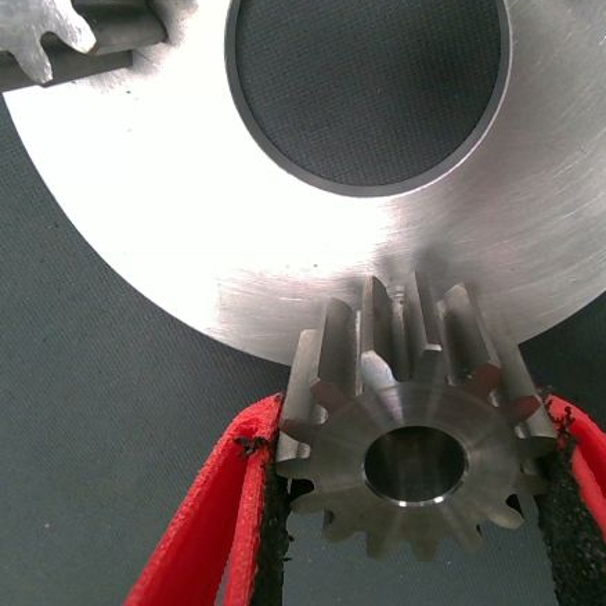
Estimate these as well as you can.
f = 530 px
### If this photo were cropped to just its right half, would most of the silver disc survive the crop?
yes

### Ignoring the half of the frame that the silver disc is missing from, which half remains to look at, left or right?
right

